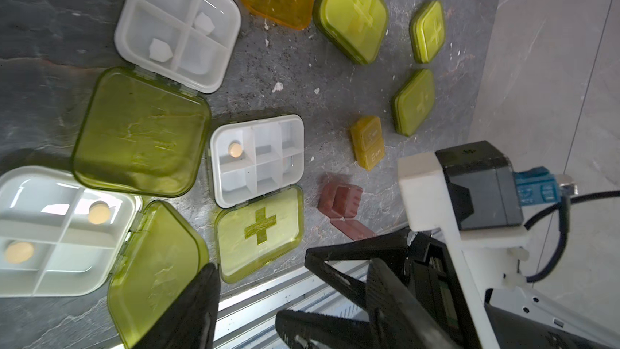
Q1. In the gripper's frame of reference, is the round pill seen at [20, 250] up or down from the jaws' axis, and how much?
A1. Down by 2.1cm

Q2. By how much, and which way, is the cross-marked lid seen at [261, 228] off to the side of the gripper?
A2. Left by 3.1cm

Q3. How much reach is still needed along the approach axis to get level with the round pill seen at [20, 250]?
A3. About 2.9cm

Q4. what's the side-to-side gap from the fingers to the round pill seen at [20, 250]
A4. Left by 14.6cm

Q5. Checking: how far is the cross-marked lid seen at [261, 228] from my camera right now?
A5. About 23.9cm

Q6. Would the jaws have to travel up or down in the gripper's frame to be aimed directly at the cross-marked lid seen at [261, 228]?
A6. Down

